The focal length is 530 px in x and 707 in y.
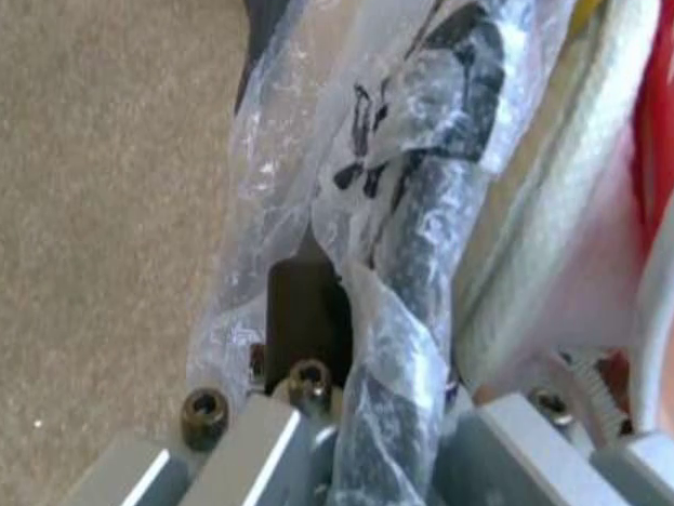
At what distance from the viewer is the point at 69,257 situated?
39.9 centimetres

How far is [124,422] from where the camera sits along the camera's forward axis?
1.198 feet

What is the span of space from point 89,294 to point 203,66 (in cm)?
18.7

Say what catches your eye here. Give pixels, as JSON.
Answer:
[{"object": "white slipper", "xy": [571, 186]}]

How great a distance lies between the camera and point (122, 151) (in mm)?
436

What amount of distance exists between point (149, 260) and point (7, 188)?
131 mm

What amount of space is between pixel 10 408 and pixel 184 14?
0.986 ft

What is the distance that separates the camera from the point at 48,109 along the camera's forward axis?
440 mm

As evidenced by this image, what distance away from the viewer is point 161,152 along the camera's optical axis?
441 mm

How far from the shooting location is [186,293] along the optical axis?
40.2 cm

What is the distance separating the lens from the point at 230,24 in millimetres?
494

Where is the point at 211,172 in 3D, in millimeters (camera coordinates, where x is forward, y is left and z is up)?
(440, 108, 51)

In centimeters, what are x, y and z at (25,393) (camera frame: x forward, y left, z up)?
(36.2, 22.6, -7.6)

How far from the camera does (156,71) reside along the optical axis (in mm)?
467

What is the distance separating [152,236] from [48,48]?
181 mm
